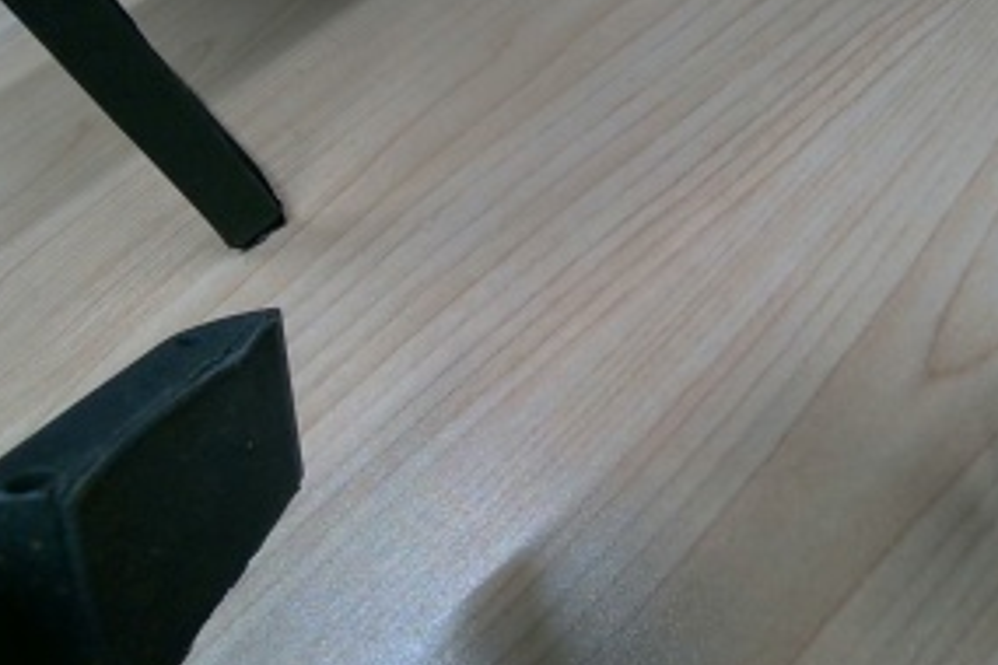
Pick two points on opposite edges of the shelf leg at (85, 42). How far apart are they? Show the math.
Real size ~ 1.7 cm
Edge pixels: (63, 64), (121, 8)
Size in pixels = sqrt((121 - 63)**2 + (64 - 8)**2) = 81 px
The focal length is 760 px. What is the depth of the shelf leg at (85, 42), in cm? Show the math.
Distance from the camera = focal length * real size / size in pixels = 760 * 1.7 / 81 = 16.0 cm
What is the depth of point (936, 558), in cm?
12.6
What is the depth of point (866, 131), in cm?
17.8
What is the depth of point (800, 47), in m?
0.20
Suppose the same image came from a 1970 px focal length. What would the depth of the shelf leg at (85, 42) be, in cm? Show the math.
Distance from the camera = focal length * real size / size in pixels = 1970 * 1.7 / 81 = 41.3 cm
